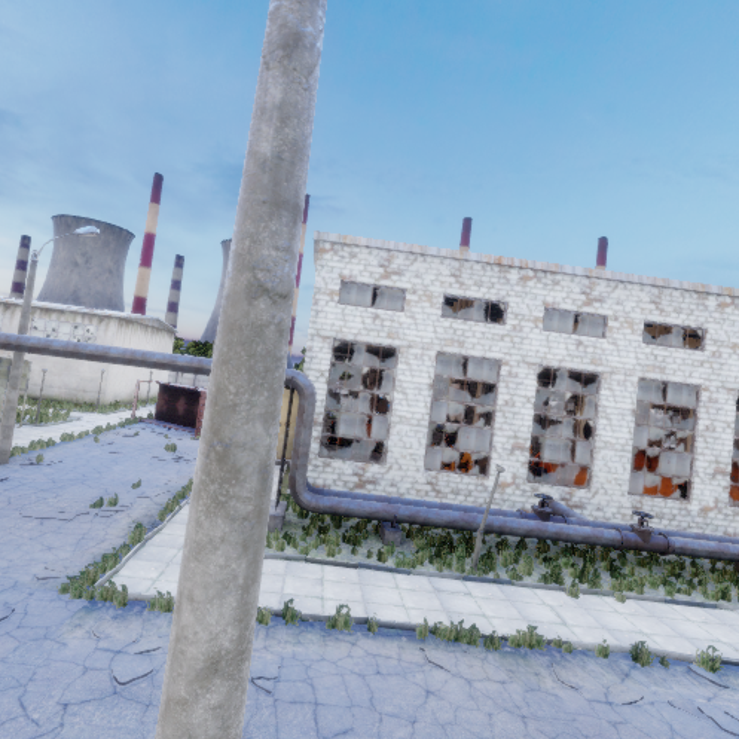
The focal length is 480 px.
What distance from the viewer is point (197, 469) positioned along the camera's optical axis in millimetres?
2215

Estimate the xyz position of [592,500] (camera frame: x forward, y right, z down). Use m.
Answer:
(21.46, 9.55, 5.60)

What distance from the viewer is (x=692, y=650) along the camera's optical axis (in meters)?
12.0

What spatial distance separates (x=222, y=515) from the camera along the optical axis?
2133 mm

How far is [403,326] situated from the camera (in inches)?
813

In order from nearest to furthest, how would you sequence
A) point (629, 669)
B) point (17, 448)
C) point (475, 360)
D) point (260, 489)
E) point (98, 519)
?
point (260, 489) < point (629, 669) < point (98, 519) < point (17, 448) < point (475, 360)

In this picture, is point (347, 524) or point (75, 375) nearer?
point (347, 524)

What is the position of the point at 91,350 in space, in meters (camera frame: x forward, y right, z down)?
(15.05, -9.15, -0.65)

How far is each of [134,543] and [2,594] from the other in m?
3.56

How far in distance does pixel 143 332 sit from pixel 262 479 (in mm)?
49301

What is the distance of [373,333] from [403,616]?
1170cm

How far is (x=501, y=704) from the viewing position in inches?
347

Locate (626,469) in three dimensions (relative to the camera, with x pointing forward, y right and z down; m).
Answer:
(21.63, 11.09, 4.28)

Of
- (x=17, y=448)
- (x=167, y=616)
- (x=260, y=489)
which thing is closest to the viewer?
(x=260, y=489)

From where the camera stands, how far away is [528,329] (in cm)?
2122

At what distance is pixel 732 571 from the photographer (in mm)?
18050

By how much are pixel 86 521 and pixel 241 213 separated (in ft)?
50.6

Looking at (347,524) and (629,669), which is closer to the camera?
(629,669)

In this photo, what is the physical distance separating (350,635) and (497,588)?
5.48 m

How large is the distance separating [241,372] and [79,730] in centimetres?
759

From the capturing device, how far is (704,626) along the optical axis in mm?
13470

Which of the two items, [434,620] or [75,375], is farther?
[75,375]

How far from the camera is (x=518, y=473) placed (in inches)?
832
